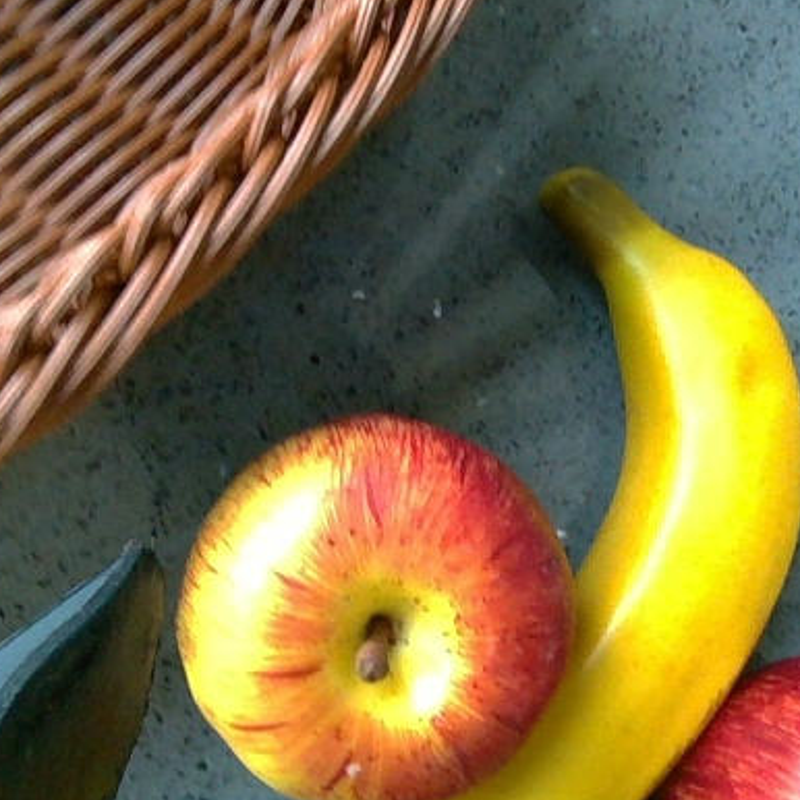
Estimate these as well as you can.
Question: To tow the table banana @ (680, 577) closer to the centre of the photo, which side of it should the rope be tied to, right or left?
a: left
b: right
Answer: a

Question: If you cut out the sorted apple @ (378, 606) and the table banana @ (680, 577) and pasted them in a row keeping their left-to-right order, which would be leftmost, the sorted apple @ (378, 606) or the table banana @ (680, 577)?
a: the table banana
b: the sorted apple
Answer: b

